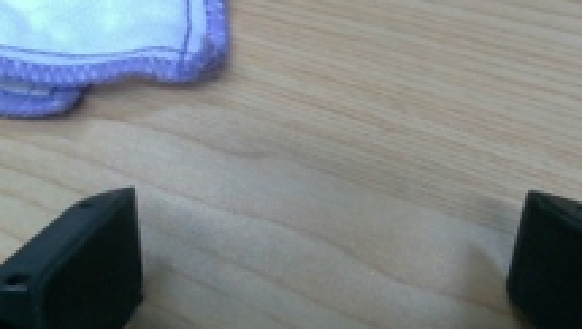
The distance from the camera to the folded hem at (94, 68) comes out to 0.121 metres.
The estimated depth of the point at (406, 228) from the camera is 0.106 metres.
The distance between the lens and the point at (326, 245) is 0.104 metres.
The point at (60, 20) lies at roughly 0.128 metres from the camera.
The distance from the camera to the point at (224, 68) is 0.131 metres.
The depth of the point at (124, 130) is 0.119 metres.
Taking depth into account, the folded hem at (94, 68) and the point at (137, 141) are 0.023 metres apart.
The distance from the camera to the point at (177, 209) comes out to 0.108 metres.
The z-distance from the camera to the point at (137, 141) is 0.118 metres.
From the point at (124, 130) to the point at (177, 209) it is 0.028 metres.
